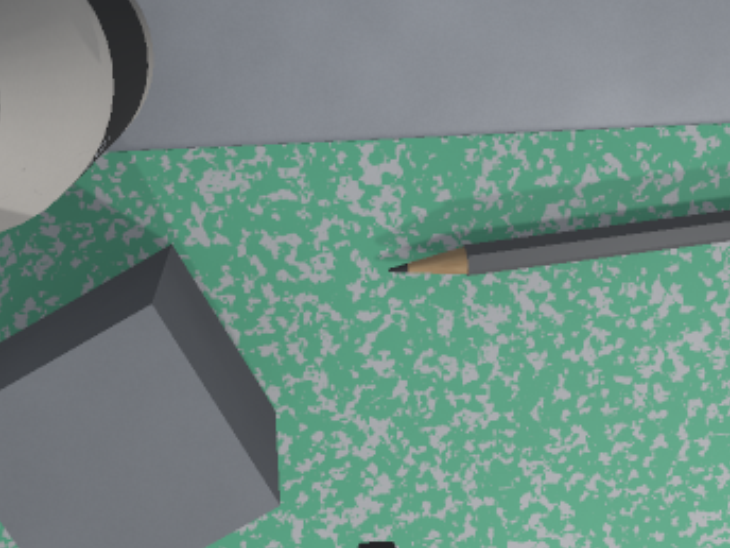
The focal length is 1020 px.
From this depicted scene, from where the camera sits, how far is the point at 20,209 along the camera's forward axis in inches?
6.46

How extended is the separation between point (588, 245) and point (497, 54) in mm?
54

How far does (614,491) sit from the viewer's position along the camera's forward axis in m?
0.294

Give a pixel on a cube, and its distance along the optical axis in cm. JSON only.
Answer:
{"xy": [117, 434], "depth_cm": 21.7}

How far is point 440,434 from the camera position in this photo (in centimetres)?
28.4

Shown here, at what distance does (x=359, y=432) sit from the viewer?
281 mm

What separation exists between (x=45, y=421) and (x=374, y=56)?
4.65 inches

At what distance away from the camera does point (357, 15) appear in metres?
0.253

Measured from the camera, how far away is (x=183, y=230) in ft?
0.857

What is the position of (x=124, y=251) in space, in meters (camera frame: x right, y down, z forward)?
(-0.062, -0.006, 0.261)

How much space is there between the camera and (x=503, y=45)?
258mm

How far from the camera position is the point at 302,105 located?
0.257m

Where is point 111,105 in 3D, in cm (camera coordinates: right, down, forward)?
(-4.5, -3.0, 17.8)
